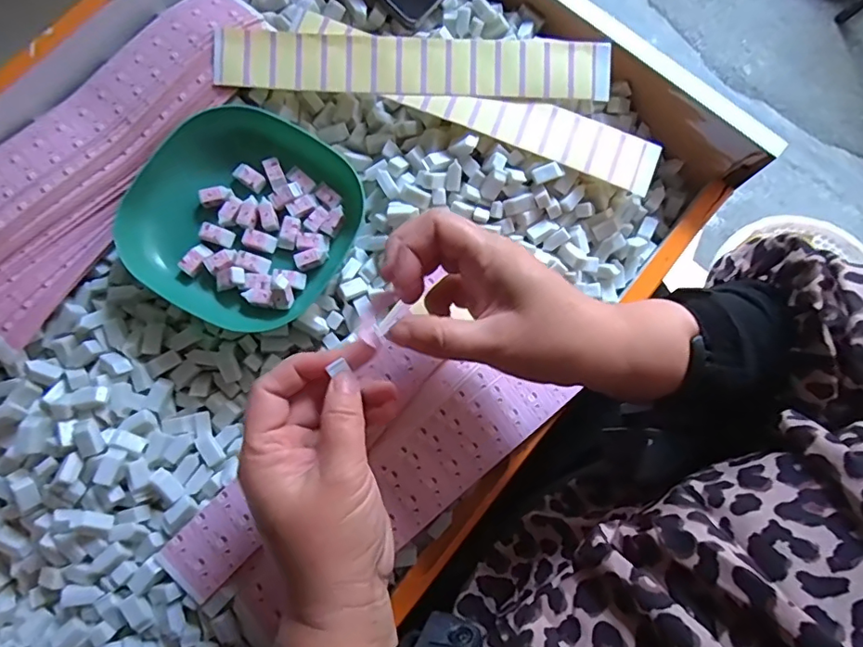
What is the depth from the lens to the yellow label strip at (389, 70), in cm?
36.1
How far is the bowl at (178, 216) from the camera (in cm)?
34.5
